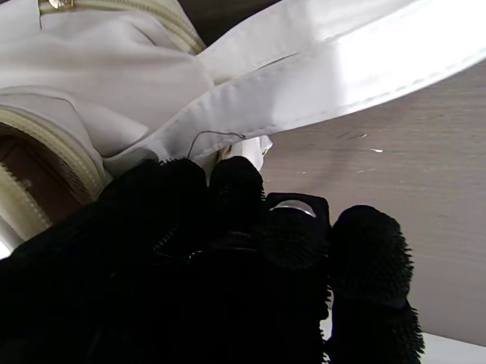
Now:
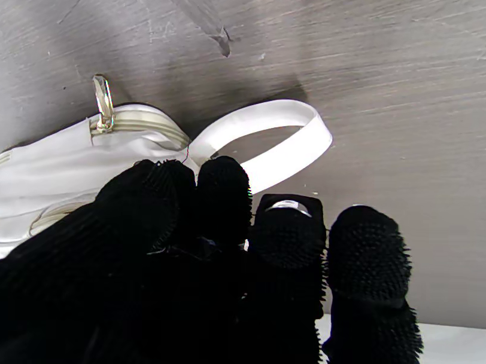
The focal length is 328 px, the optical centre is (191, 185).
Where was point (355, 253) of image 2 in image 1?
on the gripper
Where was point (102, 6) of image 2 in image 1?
out of view
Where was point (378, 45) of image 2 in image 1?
out of view
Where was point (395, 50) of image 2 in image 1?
out of view
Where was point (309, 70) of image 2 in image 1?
out of view
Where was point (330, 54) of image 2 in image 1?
out of view
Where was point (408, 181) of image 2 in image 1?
out of view
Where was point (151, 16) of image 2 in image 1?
out of view
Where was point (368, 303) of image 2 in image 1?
on the gripper
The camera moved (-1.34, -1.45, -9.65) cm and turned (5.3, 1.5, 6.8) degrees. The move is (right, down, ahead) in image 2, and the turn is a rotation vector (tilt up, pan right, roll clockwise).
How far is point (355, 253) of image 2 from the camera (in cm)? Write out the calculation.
In image 1: it moves with the camera, so can't triangulate
Depth ≈ 9.5 cm
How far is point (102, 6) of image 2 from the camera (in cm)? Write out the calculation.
In image 1: out of view, so can't triangulate
Depth ≈ 16.8 cm
